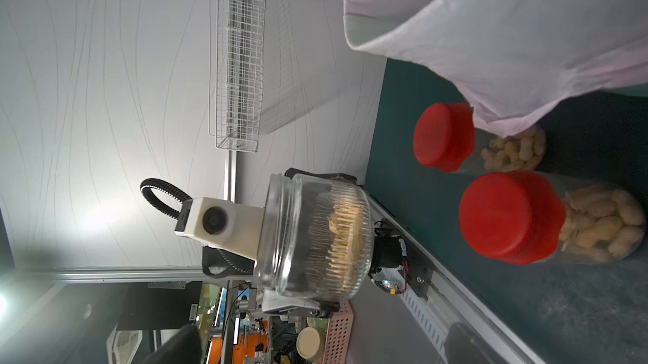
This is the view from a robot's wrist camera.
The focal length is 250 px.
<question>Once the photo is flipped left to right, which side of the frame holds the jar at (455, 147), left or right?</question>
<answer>Left</answer>
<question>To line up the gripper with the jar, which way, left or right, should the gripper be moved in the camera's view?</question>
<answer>Right</answer>
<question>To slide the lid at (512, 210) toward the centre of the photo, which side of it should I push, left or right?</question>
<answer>Right</answer>
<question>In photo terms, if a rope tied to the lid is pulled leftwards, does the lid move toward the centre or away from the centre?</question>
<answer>Toward the centre</answer>
